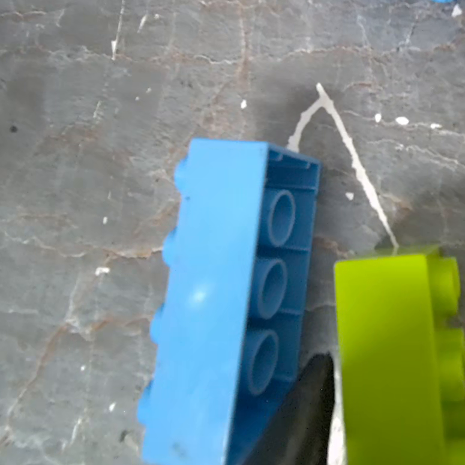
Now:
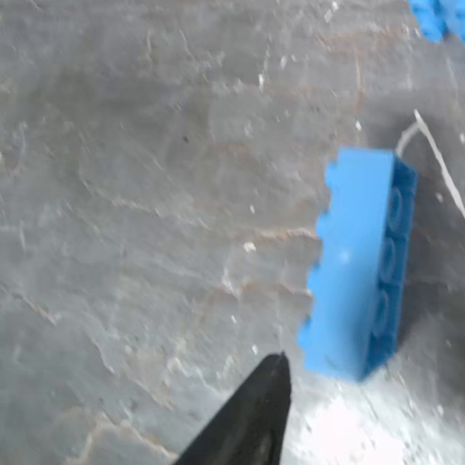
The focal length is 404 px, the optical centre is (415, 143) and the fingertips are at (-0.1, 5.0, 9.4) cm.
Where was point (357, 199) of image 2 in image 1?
[218, 208]
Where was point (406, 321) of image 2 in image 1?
[308, 357]
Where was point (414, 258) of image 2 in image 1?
[318, 277]
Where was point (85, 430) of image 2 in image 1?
out of view
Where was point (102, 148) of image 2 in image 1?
out of view
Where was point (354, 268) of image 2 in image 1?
[214, 304]
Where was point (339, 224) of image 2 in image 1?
[191, 245]
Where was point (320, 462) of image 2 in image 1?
out of view
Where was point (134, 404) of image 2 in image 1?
out of view
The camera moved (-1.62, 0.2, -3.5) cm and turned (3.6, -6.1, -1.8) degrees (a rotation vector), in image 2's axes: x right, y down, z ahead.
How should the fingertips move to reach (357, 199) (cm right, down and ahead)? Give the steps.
Same point in image 1: (218, 208)
Lens distortion: small
Without the rotation = (218, 208) rotated by (-3.6, 6.1, 1.8) degrees = (265, 225)
Parallax in x = 265 − 357 = -92 px
Pixels from centre = 265 − 415 = -150 px
Depth = (focal length × move right − pixels from centre × move ahead) / parallax = (404 × (-1.62) − (-150) × (-3.5)) / (-92) = (-654.48 − 525) / (-92) = -1179.48 / (-92) = 12.8 cm
Right of the camera ≈ -1.8 cm
Down from the camera ≈ 1.6 cm
From the fingertips = (right, down, depth) − fingertips = (-1.8, 1.6, 12.8) − (-0.1, 5.0, 9.4) = (-1.7, -3.4, 3.4) cm
Between the fingers? no
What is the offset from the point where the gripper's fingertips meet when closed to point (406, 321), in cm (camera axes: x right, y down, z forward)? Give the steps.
Same point in image 1: (308, 357)
Lens distortion: small
Without the rotation = (308, 357) rotated by (-3.6, 6.1, 1.8) degrees = (343, 382)
Parallax in x = 343 − 406 = -63 px
Pixels from centre = 343 − 415 = -72 px
Depth = (focal length × move right − pixels from centre × move ahead) / parallax = (404 × (-1.62) − (-72) × (-3.5)) / (-63) = (-654.48 − 252) / (-63) = -906.48 / (-63) = 14.4 cm
Right of the camera ≈ -0.3 cm
Down from the camera ≈ 5.9 cm
From the fingertips = (right, down, depth) − fingertips = (-0.3, 5.9, 14.4) − (-0.1, 5.0, 9.4) = (-0.2, 0.9, 5.0) cm
Between the fingers? no
